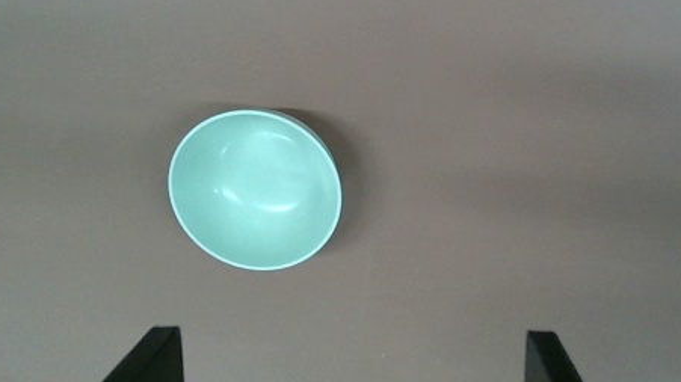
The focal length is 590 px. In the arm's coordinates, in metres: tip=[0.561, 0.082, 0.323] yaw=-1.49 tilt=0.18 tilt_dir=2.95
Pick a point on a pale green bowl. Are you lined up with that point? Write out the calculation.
Pale green bowl: pixel (254, 180)
Going straight down, the gripper lands at: (399, 89)
Offset right in the picture ~ -0.124 m
Offset up in the picture ~ -0.077 m
Picture right, in the arm's axes = (cos(yaw), sin(yaw)) = (cos(-1.49), sin(-1.49)) = (0.081, -0.997)
Picture up, in the arm's axes = (-sin(yaw), cos(yaw)) = (0.997, 0.081)
Move = offset right * picture right + offset up * picture up = -0.124 * (0.081, -0.997) + (-0.077) * (0.997, 0.081) = (-0.087, 0.117) m
Target = tip + move = (0.561, 0.082) + (-0.087, 0.117) = (0.474, 0.199) m
Distance to move = sqrt((-0.087)**2 + 0.117**2) = 0.146 m
Lined up (within 0.02 m)? 0.146 >= 0.02, so no
